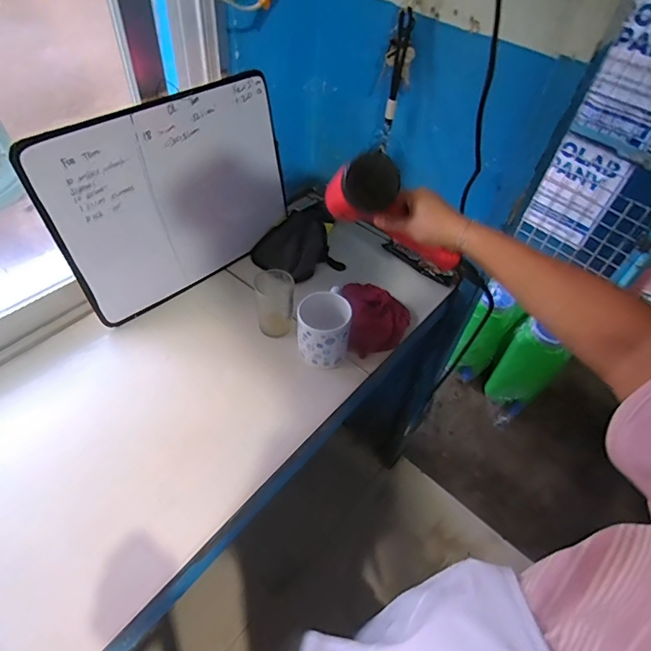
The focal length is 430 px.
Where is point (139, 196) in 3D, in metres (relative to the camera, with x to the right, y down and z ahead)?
(-0.277, -0.192, 0.645)

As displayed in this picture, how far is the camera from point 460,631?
265 millimetres

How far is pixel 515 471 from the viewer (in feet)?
5.200

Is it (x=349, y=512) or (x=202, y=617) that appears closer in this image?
(x=202, y=617)

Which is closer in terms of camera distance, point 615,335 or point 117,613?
point 615,335

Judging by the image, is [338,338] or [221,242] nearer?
[338,338]

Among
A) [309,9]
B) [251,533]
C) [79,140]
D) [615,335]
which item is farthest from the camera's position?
[251,533]

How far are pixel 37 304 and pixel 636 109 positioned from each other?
5.150 feet

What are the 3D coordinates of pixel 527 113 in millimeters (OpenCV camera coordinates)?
(285, -300, 614)

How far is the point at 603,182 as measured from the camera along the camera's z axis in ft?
4.574

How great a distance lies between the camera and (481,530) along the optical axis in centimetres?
140.4

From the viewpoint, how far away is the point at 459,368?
5.779ft

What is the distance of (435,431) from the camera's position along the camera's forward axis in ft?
5.364

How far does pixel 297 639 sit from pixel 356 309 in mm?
1032

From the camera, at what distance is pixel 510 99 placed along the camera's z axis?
24.42 inches

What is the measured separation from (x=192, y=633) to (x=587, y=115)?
1.880 meters

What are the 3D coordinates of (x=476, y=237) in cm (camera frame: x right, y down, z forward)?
(17.3, -10.1, 49.7)

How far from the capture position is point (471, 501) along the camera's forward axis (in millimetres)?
1497

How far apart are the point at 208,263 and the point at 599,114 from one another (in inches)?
50.22

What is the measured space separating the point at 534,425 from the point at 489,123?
1.330 m

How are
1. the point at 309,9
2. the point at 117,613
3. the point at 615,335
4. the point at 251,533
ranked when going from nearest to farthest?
1. the point at 615,335
2. the point at 117,613
3. the point at 309,9
4. the point at 251,533

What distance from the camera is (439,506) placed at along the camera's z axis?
145.4cm

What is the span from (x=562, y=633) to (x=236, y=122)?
0.739 metres
